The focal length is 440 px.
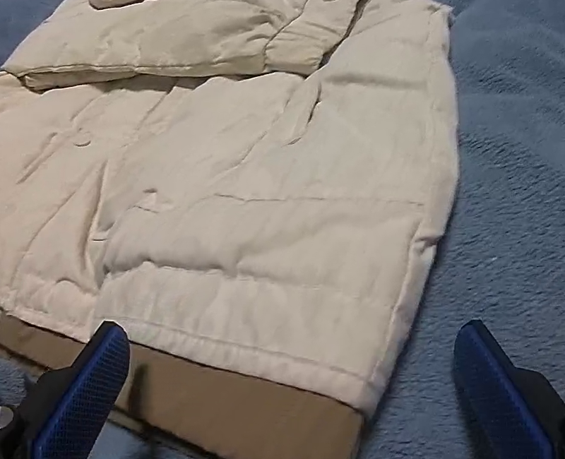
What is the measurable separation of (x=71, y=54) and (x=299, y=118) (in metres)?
0.322

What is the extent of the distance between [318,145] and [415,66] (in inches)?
2.98

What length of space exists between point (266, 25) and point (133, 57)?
0.137 metres

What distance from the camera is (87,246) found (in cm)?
25.9

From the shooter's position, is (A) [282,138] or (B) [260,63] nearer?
(A) [282,138]

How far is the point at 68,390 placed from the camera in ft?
0.277

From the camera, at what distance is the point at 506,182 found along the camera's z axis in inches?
6.93

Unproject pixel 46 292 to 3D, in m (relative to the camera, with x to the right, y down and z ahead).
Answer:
(-0.148, 0.041, 0.243)

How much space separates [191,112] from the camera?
32.1 centimetres

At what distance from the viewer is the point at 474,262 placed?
16.1 cm

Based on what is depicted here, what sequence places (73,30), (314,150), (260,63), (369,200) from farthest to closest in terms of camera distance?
(73,30)
(260,63)
(314,150)
(369,200)

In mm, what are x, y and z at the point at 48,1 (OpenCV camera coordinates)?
(-422, -398, 615)

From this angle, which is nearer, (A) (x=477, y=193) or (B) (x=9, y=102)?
(A) (x=477, y=193)

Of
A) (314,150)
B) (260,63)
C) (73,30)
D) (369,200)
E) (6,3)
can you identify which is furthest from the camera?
(6,3)

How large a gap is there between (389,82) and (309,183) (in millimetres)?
81

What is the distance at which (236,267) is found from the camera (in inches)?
6.65

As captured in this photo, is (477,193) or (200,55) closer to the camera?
(477,193)

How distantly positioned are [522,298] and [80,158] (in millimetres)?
329

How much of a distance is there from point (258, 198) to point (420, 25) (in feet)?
0.534

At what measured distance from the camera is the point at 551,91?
216 millimetres

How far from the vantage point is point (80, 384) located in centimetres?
8.8

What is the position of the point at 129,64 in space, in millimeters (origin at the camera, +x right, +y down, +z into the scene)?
(-149, -158, 382)

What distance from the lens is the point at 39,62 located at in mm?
416
